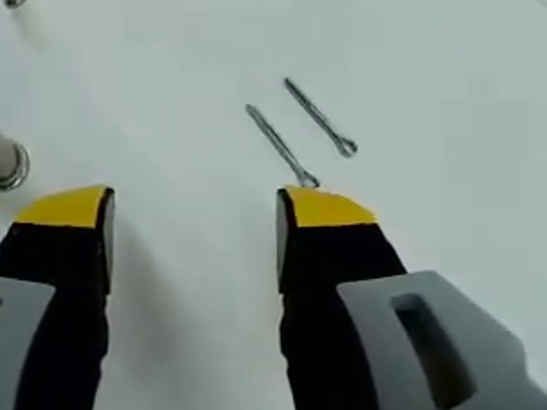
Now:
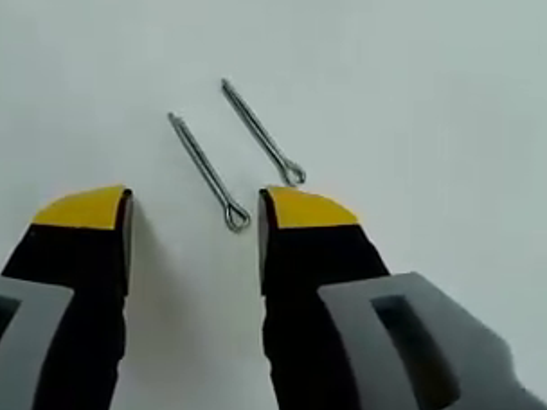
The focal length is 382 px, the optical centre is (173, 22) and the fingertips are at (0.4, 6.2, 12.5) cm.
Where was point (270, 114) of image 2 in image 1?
[328, 104]
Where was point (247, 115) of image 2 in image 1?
[309, 106]
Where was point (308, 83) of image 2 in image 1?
[351, 79]
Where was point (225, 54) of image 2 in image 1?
[283, 58]
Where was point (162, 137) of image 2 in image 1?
[242, 126]
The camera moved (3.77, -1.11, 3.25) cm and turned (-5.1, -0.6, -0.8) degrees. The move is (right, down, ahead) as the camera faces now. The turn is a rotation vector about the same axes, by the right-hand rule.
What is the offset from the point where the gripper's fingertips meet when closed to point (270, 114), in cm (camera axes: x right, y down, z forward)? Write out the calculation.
Match in image 1: (328, 104)
Lens distortion: too large to triangulate
Depth by eye: about 14.6 cm
Right of the camera: about 3.9 cm
Down from the camera: about 3.7 cm
From the fingertips = (right, down, depth) - fingertips = (3.9, 3.7, 14.6) - (0.4, 6.2, 12.5) = (3.5, -2.5, 2.1) cm
Between the fingers? no
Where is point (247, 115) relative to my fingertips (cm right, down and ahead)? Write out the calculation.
Match in image 1: (309, 106)
Lens distortion: too large to triangulate
Depth by eye: about 14.4 cm
Right of the camera: about 2.9 cm
Down from the camera: about 3.7 cm
From the fingertips = (right, down, depth) - fingertips = (2.9, 3.7, 14.4) - (0.4, 6.2, 12.5) = (2.5, -2.5, 1.9) cm
Between the fingers? no
